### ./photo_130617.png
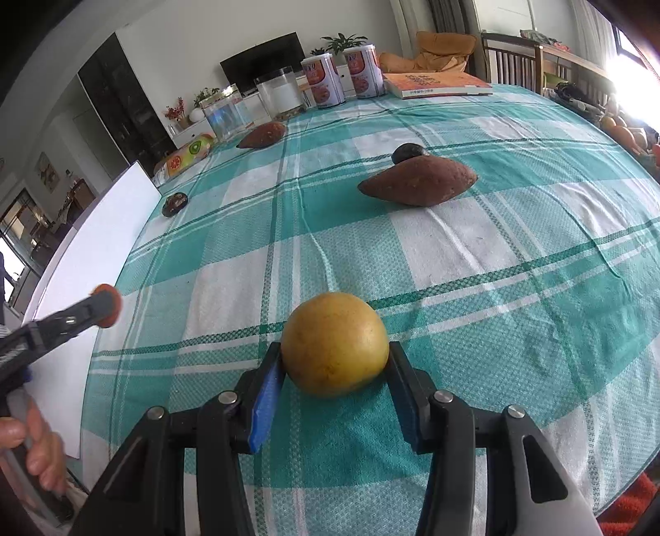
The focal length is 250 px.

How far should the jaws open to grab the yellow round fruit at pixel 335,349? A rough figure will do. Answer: 5 centimetres.
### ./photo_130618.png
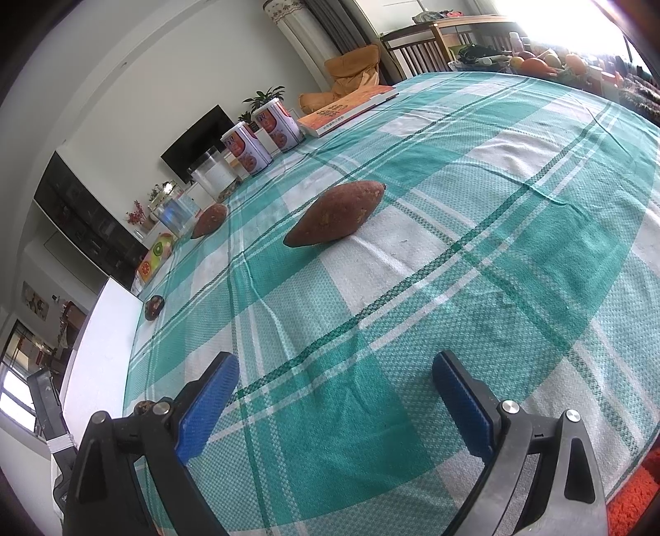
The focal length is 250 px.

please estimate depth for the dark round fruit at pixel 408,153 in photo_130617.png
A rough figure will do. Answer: 19 centimetres.
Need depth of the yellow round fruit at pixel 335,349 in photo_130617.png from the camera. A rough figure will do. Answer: 9 centimetres.
